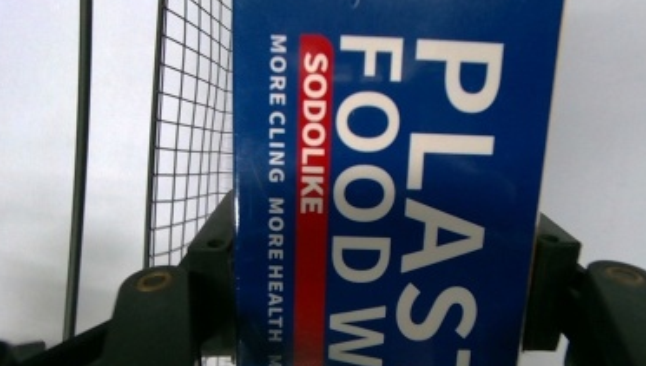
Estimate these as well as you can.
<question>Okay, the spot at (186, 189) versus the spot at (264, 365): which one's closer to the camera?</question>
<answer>spot at (264, 365)</answer>
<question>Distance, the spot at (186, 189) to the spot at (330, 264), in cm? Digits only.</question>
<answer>21.6</answer>
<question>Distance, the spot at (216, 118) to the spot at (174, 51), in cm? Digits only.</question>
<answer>5.8</answer>
